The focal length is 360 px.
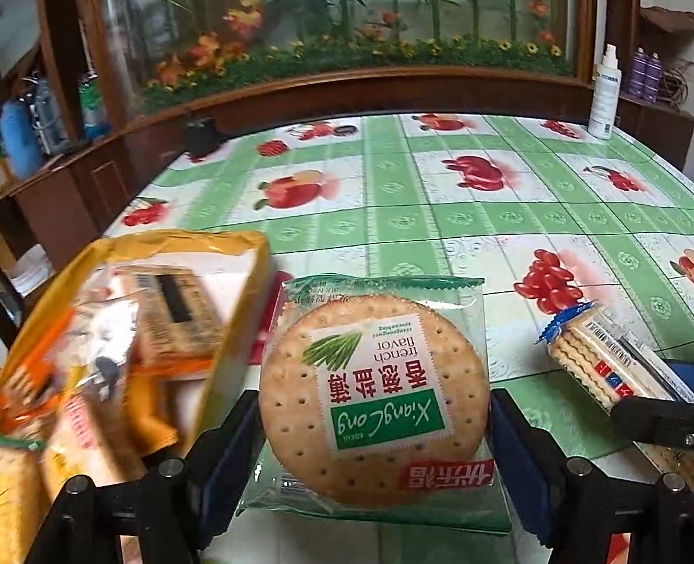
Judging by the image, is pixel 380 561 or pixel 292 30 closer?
pixel 380 561

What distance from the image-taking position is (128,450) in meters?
0.122

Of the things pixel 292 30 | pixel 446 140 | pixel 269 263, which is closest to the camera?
pixel 269 263

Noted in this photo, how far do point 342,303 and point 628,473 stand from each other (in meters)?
0.172

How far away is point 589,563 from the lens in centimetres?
3.7

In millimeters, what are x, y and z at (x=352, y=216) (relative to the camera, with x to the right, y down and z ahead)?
(5, -59, 323)

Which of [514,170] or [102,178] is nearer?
[514,170]

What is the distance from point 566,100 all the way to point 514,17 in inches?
15.02

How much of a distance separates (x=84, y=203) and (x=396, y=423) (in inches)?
58.80

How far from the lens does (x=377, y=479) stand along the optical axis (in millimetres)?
92

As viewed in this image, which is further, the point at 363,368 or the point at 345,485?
the point at 363,368

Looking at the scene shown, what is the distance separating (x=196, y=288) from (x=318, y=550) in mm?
185

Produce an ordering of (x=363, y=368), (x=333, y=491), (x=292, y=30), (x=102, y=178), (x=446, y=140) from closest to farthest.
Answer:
(x=333, y=491) → (x=363, y=368) → (x=446, y=140) → (x=292, y=30) → (x=102, y=178)

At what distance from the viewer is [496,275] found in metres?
0.243

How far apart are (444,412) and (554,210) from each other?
0.952ft

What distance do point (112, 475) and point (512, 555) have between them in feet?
0.559

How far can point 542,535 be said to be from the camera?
0.184 feet

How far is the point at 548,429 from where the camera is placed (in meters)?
0.154

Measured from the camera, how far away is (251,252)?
0.257 metres

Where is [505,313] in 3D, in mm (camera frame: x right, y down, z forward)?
(103, 20, 216)

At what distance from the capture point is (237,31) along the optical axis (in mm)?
955

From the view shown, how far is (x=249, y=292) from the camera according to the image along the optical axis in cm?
21.0

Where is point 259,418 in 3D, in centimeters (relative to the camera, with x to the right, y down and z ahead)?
(-2.8, 4.3, 10.6)
